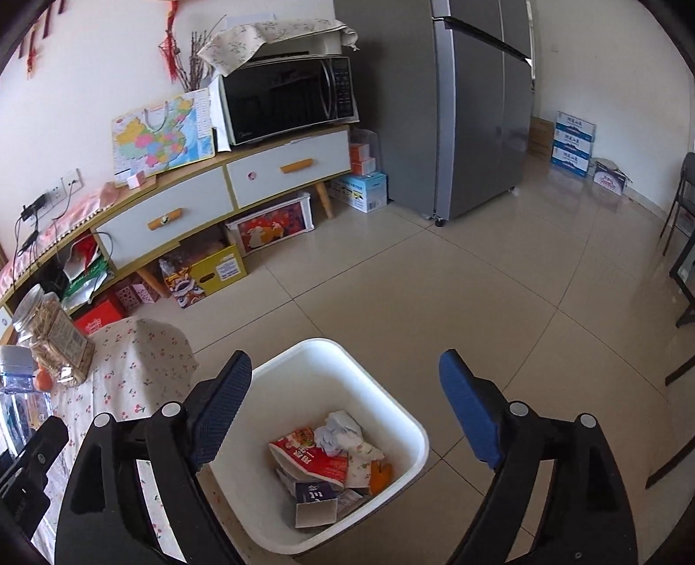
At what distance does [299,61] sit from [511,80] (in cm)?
95.1

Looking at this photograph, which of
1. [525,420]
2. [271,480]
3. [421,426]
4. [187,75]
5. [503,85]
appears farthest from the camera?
[503,85]

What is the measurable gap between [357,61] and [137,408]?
129.9 cm

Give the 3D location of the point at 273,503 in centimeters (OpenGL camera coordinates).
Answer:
(-11.4, -33.9, -30.3)

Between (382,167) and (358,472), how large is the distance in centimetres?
114.0

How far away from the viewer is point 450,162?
0.852 metres

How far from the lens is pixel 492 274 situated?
2.684ft

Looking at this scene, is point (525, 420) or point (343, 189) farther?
point (343, 189)

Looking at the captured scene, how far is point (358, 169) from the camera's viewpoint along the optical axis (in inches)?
43.89

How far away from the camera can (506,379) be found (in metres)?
0.540

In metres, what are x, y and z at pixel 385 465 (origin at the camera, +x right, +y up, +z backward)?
(0.066, -0.319, -0.393)

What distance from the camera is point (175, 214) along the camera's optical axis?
0.720m

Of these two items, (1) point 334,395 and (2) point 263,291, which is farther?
(2) point 263,291

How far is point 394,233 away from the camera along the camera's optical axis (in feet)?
3.420

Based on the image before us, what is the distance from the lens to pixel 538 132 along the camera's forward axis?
186.4cm

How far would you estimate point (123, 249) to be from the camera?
654 millimetres

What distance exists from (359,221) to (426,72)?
66.8cm

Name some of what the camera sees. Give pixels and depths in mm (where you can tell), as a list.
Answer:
- sideboard (215, 203): 798 mm
- bottle (16, 392)
- white patterned wad (360, 458): 412 mm
- fridge (470, 106): 749 mm
- red packet (312, 458): 410 mm
